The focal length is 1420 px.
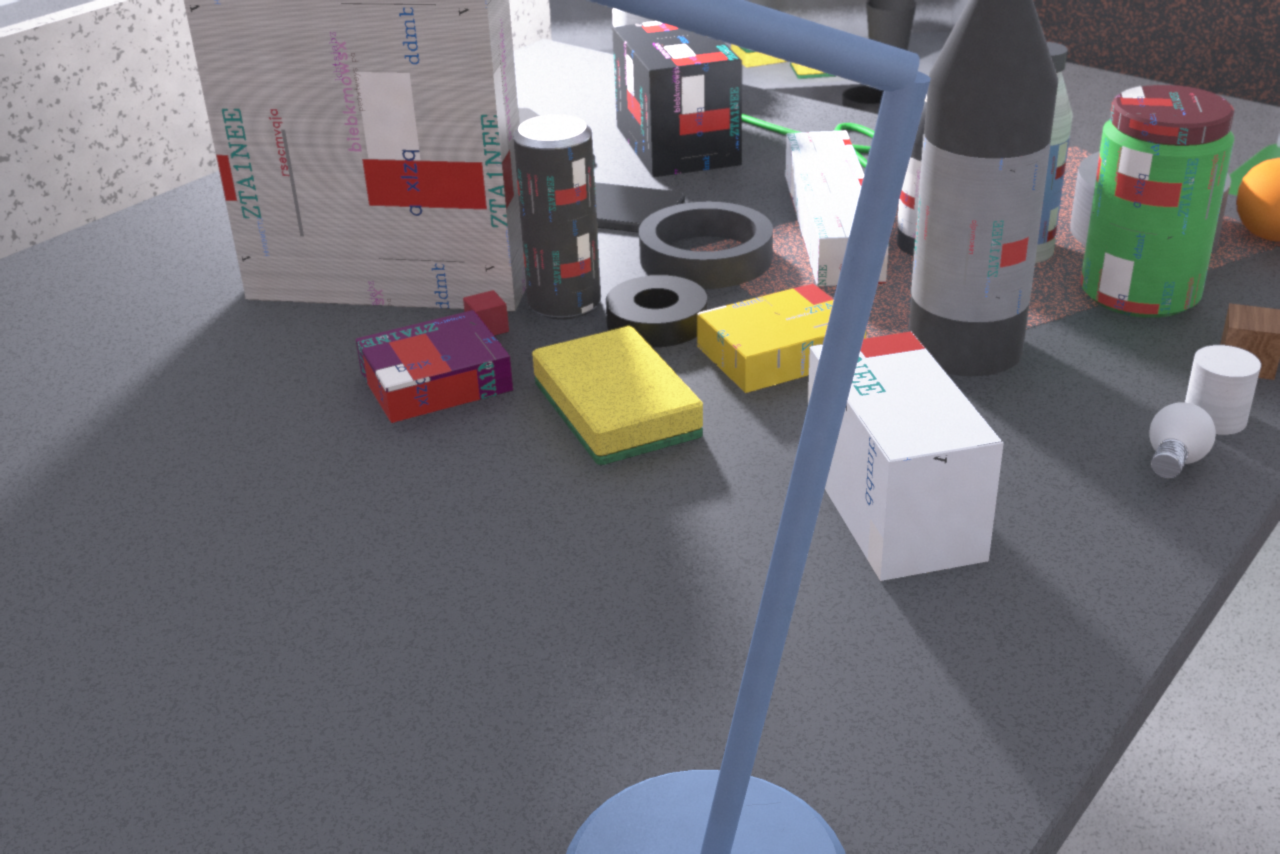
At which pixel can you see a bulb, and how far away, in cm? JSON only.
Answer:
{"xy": [1180, 437], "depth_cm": 80.4}

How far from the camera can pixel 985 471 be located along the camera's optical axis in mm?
725

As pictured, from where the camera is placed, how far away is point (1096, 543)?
0.770 metres

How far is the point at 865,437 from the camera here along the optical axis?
0.736 meters

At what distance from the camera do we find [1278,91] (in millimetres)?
3823

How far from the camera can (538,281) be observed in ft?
3.240

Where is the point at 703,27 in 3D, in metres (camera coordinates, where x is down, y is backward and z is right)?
(-0.107, -0.380, 0.017)

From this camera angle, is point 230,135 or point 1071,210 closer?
point 230,135

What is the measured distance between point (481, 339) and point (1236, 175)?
1.829 meters

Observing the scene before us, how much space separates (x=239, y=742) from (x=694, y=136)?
70.3 centimetres

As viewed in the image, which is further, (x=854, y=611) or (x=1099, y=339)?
(x=1099, y=339)

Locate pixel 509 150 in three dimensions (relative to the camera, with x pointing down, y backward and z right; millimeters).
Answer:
(-190, -972, -90)

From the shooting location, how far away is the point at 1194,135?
0.901 m

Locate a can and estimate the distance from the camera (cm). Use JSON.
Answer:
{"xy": [558, 215], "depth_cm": 95.5}

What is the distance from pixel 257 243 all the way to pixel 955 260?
19.31 inches

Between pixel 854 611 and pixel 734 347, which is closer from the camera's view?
pixel 854 611

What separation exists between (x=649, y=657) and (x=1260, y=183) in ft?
2.079

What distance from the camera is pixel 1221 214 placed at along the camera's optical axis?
1043mm

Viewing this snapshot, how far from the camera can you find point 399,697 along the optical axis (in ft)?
2.256
